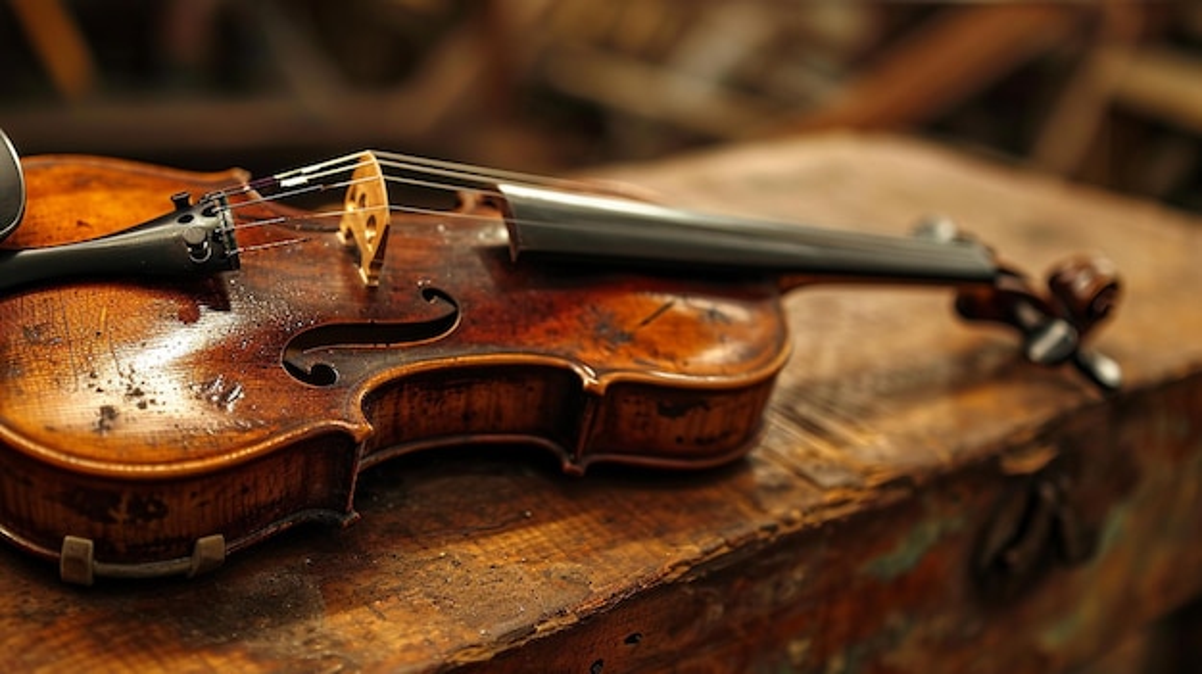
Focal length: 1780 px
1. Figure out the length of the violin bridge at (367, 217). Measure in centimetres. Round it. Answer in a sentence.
Physically, the violin bridge at (367, 217) is about 4 cm in length.
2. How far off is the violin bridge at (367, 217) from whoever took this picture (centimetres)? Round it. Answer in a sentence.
The z-distance from the camera to the violin bridge at (367, 217) is 53 cm.
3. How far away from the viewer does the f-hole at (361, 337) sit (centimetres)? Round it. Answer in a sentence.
The f-hole at (361, 337) is at a depth of 51 cm.
